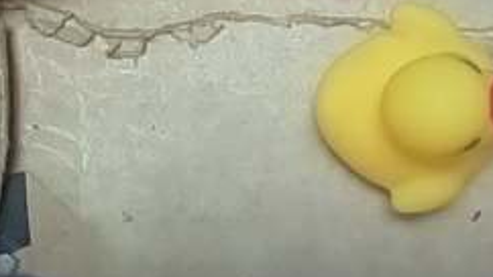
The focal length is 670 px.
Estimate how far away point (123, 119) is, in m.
0.127
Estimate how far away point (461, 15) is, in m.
0.133
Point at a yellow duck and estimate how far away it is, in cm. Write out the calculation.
Location: (416, 111)
Opposite edges: (353, 48), (478, 168)
Apparent size = sqrt((478 - 353)^2 + (168 - 48)^2) = 173 px
Real size ≈ 3.0 cm
Distance from the camera = focal length * real size / apparent size = 670 * 3.0 / 173 = 11.6 cm
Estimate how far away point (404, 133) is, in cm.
10.9
